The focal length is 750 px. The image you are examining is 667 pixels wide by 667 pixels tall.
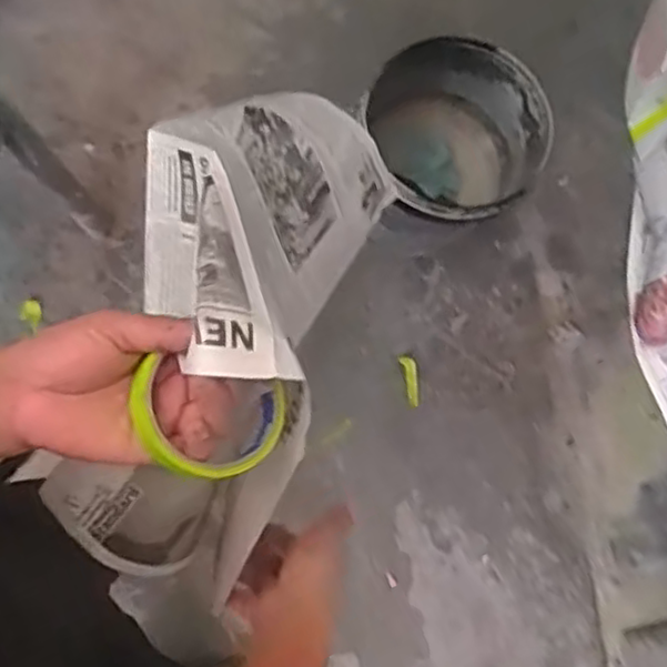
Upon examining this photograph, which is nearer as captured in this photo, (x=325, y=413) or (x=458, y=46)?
(x=458, y=46)

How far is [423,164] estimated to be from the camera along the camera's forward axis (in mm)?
1468

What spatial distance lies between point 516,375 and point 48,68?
1.159 m

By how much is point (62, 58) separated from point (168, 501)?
4.415ft

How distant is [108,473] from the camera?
1.641ft

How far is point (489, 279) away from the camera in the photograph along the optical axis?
1492mm

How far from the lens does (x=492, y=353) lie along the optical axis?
146.5cm

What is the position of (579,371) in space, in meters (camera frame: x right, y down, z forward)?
(0.479, 0.074, 1.479)

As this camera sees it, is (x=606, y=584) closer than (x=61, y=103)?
Yes

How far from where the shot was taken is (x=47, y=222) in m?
1.418

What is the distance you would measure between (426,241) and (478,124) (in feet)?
0.771

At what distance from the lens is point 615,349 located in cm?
149.3

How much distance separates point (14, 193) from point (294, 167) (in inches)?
32.55

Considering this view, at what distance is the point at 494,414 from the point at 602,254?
1.383 feet

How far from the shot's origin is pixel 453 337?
146.9 centimetres

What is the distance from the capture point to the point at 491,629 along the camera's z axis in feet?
4.407

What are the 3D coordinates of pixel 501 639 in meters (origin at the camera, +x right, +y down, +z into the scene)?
(0.296, 0.541, 1.334)

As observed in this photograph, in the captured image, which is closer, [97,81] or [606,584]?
[606,584]

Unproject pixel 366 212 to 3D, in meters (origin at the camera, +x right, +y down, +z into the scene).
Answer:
(0.039, -0.143, 0.895)

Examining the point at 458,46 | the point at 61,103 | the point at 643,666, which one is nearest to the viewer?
the point at 458,46

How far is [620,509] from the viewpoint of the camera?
1.404 meters

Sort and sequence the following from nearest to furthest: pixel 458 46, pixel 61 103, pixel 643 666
pixel 458 46 → pixel 643 666 → pixel 61 103

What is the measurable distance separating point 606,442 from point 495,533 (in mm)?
277
